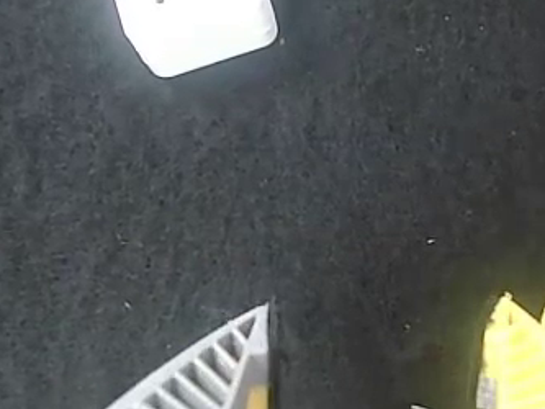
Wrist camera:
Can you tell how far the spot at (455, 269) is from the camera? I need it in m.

0.157

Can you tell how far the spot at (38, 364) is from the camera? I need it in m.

0.159

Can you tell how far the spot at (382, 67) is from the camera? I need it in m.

0.167

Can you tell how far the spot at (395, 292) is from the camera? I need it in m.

0.157

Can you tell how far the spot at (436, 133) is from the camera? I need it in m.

0.163

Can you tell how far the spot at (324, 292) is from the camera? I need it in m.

0.157

